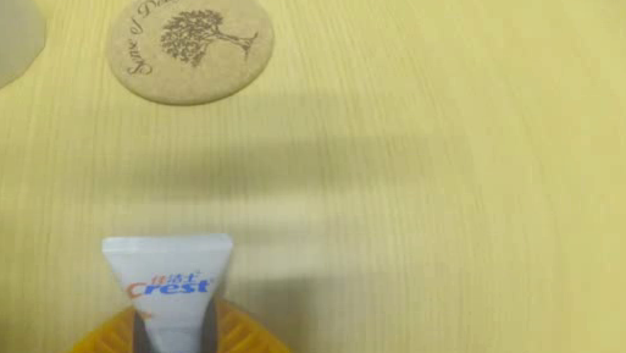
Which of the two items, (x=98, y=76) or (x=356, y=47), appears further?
(x=356, y=47)

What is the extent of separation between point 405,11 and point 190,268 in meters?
0.185

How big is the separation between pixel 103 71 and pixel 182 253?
10.4 cm

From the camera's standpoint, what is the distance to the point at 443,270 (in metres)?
0.151

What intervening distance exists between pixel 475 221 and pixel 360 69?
0.297 feet

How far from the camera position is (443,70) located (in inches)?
7.54

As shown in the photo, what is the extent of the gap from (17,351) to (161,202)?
8.9 cm

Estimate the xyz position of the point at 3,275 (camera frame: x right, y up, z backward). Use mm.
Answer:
(-115, -45, -116)

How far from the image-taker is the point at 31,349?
108 mm

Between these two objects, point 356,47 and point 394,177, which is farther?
point 356,47

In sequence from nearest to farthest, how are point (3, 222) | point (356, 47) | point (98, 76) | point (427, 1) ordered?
point (3, 222), point (98, 76), point (356, 47), point (427, 1)

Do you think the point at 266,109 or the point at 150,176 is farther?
the point at 266,109

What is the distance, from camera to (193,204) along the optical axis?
0.469 ft

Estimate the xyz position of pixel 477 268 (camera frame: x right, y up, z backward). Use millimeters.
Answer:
(72, -40, -154)

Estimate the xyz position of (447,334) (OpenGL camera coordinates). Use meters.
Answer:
(0.058, -0.066, -0.142)

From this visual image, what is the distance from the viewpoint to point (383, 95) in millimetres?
178

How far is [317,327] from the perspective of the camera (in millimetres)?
134

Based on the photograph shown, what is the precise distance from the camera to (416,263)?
0.150 meters

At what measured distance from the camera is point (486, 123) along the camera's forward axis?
0.183m

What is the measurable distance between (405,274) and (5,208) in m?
0.163

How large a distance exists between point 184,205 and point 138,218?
0.72 inches

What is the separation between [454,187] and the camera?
0.166 m

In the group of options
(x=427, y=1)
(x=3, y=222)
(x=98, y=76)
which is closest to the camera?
(x=3, y=222)
